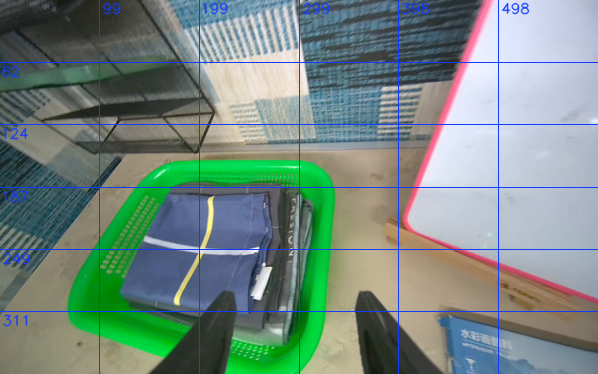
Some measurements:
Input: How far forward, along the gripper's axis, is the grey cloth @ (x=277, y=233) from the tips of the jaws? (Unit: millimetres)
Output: About 191 millimetres.
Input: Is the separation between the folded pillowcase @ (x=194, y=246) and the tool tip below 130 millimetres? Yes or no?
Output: no
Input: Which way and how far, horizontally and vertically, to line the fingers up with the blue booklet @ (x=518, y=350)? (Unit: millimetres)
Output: The move is 246 millimetres to the right and 169 millimetres down.
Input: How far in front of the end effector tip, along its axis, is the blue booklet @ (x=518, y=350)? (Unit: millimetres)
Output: 72 millimetres forward.
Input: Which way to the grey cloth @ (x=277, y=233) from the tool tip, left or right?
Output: Left!
